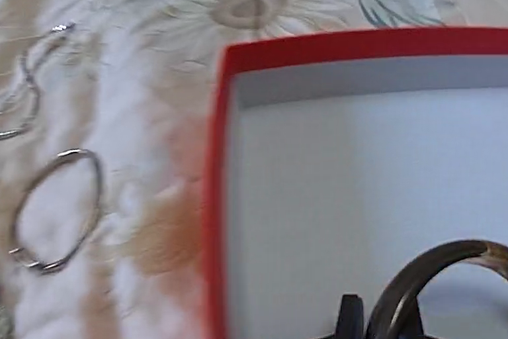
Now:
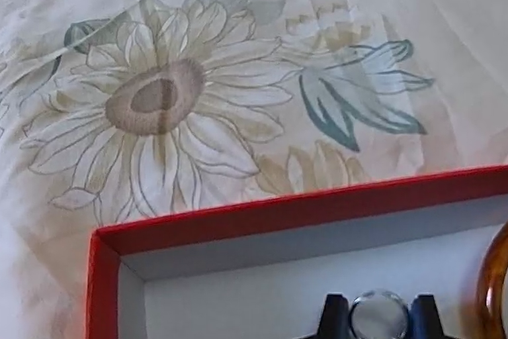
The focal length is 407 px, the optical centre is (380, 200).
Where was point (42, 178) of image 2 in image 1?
[162, 53]
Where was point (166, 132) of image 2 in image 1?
[260, 27]
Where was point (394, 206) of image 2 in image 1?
[424, 53]
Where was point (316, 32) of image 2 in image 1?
out of view
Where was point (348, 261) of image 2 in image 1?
[393, 100]
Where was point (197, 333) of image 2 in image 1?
[283, 137]
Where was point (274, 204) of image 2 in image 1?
[349, 39]
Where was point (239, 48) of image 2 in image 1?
out of view
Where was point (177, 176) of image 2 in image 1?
hidden
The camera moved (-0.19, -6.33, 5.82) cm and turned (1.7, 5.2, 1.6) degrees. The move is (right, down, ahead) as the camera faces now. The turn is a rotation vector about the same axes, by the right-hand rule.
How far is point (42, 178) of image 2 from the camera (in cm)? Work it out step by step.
In image 1: (162, 53)
Lens distortion: too large to triangulate
Depth by eye: about 12.4 cm
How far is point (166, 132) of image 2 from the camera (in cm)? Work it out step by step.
In image 1: (260, 27)
Lens distortion: too large to triangulate
Depth by eye: about 15.1 cm
